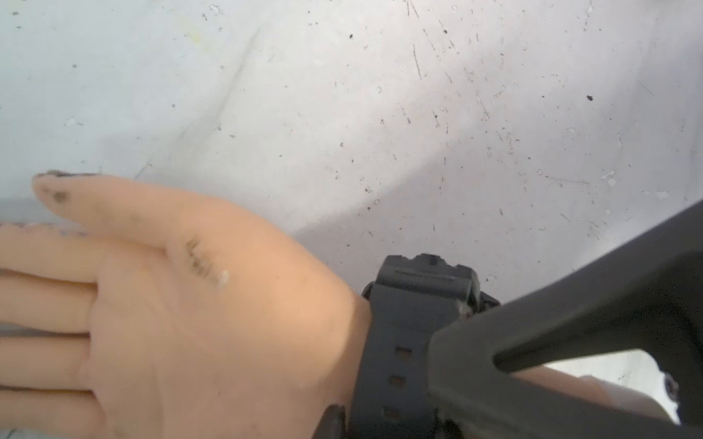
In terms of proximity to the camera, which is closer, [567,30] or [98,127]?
[98,127]

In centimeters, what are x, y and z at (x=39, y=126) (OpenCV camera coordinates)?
(-12.7, -3.6, 16.2)

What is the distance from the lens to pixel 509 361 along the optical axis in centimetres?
7.9

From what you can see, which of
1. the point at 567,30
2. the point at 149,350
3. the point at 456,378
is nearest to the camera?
the point at 456,378

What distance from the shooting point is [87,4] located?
177 millimetres

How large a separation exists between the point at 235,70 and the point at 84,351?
0.124 metres

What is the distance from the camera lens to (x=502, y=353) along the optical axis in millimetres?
76

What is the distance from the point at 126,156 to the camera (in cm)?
16.3

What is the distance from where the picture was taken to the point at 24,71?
166mm

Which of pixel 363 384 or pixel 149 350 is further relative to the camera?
pixel 149 350

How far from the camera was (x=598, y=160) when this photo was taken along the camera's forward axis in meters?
0.195

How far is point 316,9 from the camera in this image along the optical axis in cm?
19.3

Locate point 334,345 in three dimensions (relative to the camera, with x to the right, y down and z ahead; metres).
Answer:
(-0.004, 0.033, 0.100)

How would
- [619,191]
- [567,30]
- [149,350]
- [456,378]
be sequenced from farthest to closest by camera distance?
1. [567,30]
2. [619,191]
3. [149,350]
4. [456,378]

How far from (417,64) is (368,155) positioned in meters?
0.060

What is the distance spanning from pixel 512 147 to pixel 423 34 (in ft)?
0.257

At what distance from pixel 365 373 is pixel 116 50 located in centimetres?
17.5

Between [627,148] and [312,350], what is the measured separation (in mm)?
219

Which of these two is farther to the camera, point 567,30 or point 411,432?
point 567,30

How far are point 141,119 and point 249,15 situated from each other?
0.233ft

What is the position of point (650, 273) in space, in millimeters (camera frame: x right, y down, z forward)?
(65, 11, 70)

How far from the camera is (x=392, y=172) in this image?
0.176 m

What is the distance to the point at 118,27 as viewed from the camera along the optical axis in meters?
0.176
